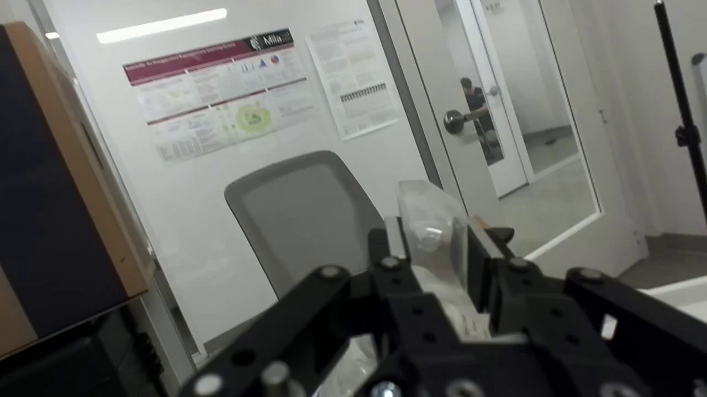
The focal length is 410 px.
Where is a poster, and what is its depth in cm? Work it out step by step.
Location: (224, 92)
Opposite edges: (143, 115), (304, 72)
Size in the image = √((304 − 143)² + (115 − 72)²) = 167 px
True size ≈ 77.8 cm
Distance = focal length × true size ÷ size in the image = 410 × 77.8 ÷ 167 = 191.0 cm
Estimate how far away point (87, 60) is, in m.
1.717
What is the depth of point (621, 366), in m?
0.078
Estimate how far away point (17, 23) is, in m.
0.695
